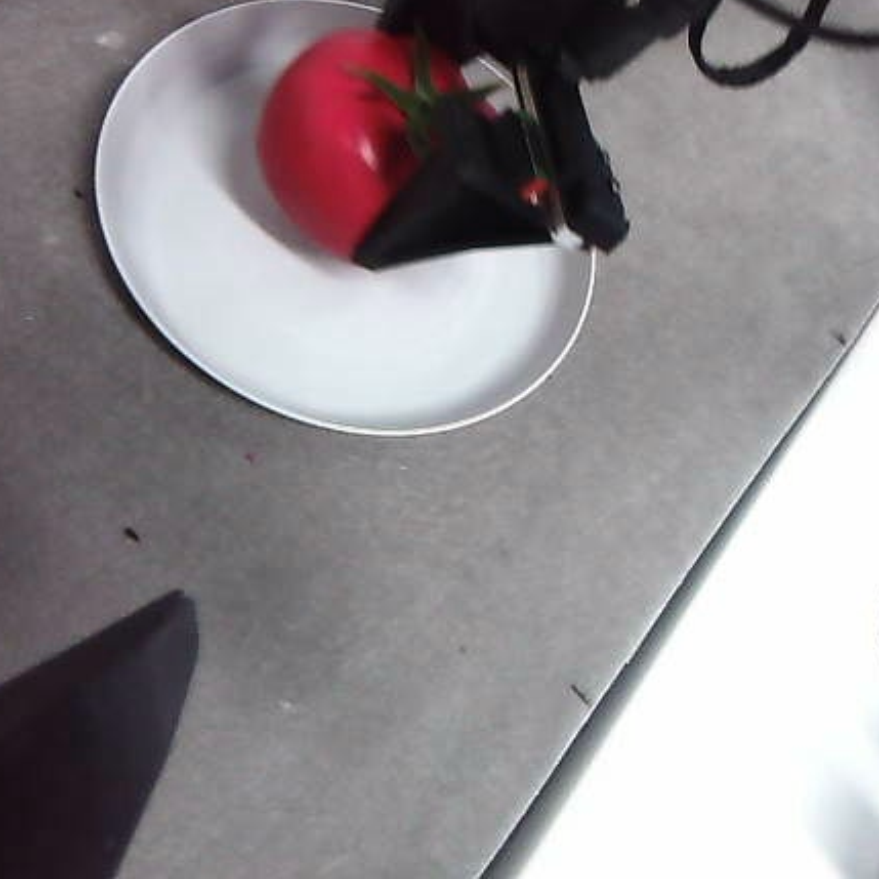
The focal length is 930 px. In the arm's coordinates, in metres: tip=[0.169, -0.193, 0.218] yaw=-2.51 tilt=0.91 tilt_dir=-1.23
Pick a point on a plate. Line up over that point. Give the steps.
Plate: pixel (324, 359)
Going straight down, the gripper lands at: (327, 776)
Offset right in the picture ≈ -0.017 m
Offset up in the picture ≈ 0.138 m
Picture right, in the arm's axes = (cos(yaw), sin(yaw)) = (cos(-2.51), sin(-2.51)) = (-0.807, -0.590)
Picture up, in the arm's axes = (-sin(yaw), cos(yaw)) = (0.590, -0.807)
Move = offset right × picture right + offset up × picture up = -0.017 × (-0.807, -0.590) + 0.138 × (0.590, -0.807) = (0.095, -0.101) m
Target = tip + move = (0.169, -0.193) + (0.095, -0.101) = (0.264, -0.294) m
Distance to move = √(0.095² + (-0.101)²) = 0.139 m
Lined up before the move (within 0.02 m)? 0.139 ≥ 0.02, so no
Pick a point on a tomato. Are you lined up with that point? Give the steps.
Tomato: pixel (328, 132)
Going straight down, the gripper lands at: (327, 776)
Offset right in the picture ≈ -0.030 m
Offset up in the picture ≈ 0.186 m
Picture right, in the arm's axes = (cos(yaw), sin(yaw)) = (cos(-2.51), sin(-2.51)) = (-0.807, -0.590)
Picture up, in the arm's axes = (-sin(yaw), cos(yaw)) = (0.590, -0.807)
Move = offset right × picture right + offset up × picture up = -0.030 × (-0.807, -0.590) + 0.186 × (0.590, -0.807) = (0.134, -0.132) m
Target = tip + move = (0.169, -0.193) + (0.134, -0.132) = (0.303, -0.325) m
Distance to move = √(0.134² + (-0.132)²) = 0.188 m
Lined up (within 0.02 m)? 0.188 ≥ 0.02, so no
